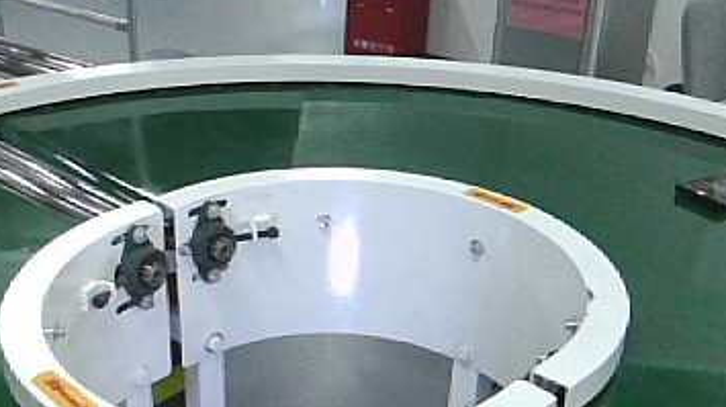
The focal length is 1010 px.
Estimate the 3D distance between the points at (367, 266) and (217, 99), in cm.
55.3
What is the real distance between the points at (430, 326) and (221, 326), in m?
0.274
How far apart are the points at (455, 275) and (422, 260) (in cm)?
4.7
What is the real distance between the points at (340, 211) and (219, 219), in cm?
16.0
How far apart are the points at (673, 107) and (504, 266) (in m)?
0.565
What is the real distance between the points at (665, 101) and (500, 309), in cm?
58.2
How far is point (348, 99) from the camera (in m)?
1.713
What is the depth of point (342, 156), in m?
1.467
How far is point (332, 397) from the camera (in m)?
2.308
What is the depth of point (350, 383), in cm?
238.0
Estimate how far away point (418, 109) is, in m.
1.754
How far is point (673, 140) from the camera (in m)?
1.573
